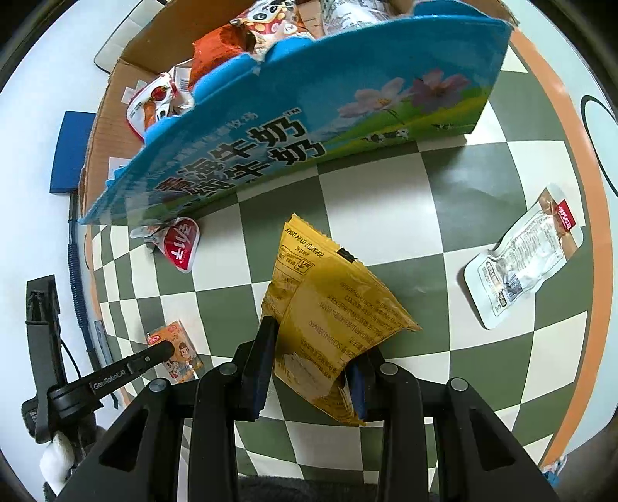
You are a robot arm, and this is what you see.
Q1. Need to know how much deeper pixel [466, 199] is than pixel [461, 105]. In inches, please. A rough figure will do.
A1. About 2 in.

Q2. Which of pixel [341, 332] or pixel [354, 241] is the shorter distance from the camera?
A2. Pixel [341, 332], I think.

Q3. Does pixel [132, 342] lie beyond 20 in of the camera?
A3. no

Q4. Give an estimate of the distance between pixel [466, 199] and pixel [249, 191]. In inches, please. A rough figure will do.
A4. My estimate is 7 in.

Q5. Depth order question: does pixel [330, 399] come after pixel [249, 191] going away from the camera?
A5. no

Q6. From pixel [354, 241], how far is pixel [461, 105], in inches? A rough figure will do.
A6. Close to 5 in.

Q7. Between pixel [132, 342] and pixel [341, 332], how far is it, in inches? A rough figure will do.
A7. Around 16 in.

